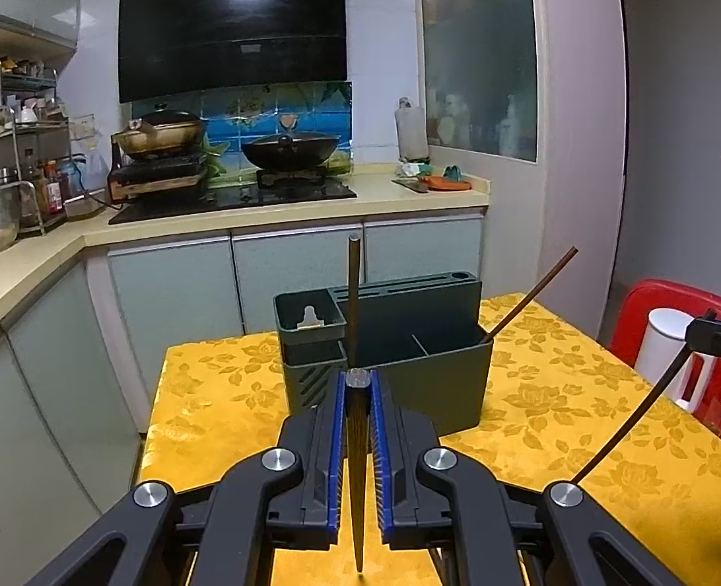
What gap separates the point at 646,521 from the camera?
275 mm

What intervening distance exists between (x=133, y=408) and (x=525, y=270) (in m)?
1.293

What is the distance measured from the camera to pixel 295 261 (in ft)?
3.663

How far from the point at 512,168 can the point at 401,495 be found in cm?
111.0

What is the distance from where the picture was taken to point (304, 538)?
63 mm

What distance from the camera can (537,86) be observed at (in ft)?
2.761

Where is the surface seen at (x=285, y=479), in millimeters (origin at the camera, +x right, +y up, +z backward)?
(-14, -36, -72)

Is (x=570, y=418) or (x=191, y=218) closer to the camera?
(x=570, y=418)

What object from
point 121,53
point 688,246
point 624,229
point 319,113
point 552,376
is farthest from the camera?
point 624,229

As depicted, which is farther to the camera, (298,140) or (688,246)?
(688,246)

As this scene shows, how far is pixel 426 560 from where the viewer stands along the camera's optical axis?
286 mm

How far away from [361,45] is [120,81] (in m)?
0.940

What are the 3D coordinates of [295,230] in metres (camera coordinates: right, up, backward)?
(-0.175, 0.169, -1.082)

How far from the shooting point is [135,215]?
1077mm

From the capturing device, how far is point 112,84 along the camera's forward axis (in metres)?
1.220

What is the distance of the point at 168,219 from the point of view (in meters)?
1.014

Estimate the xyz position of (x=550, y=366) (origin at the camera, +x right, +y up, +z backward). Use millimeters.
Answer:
(274, -107, -535)

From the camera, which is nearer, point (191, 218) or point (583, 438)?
point (583, 438)

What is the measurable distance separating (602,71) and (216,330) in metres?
1.306

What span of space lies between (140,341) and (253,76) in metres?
0.971

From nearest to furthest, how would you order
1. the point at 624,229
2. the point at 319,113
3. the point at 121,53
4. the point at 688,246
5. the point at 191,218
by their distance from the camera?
1. the point at 191,218
2. the point at 121,53
3. the point at 319,113
4. the point at 688,246
5. the point at 624,229

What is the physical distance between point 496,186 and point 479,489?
1168 mm

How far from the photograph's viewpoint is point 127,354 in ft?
3.609
